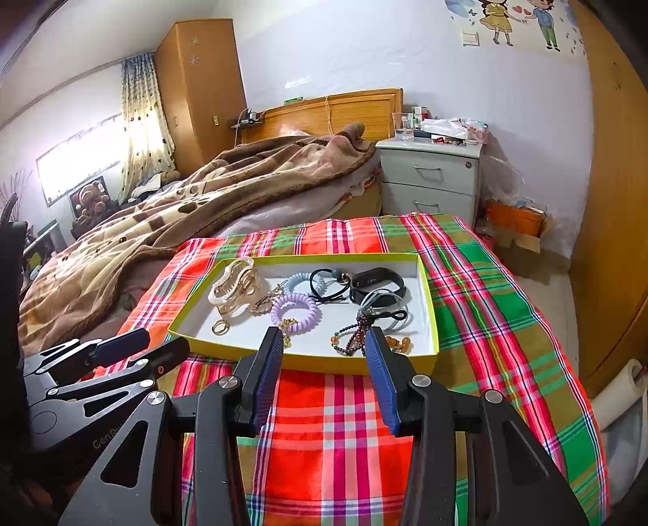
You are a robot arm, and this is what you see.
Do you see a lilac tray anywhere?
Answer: no
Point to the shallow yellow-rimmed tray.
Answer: [348, 362]
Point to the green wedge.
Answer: I don't see any green wedge in this image.
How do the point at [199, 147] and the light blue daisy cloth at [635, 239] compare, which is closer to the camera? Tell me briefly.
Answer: The camera can't see the light blue daisy cloth from here.
